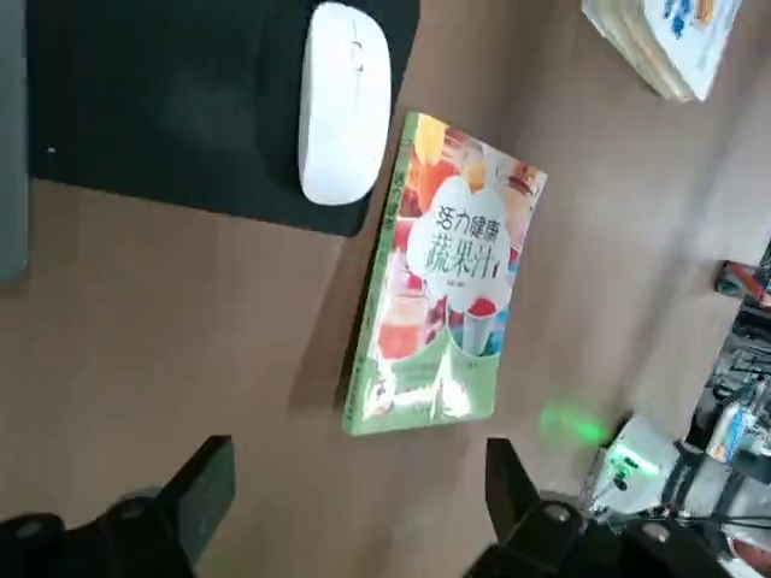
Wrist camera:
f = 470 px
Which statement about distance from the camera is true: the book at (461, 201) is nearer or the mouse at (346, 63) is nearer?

the mouse is nearer

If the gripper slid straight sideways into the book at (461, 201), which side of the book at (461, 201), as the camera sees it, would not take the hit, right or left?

right

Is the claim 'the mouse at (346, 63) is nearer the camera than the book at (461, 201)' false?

no

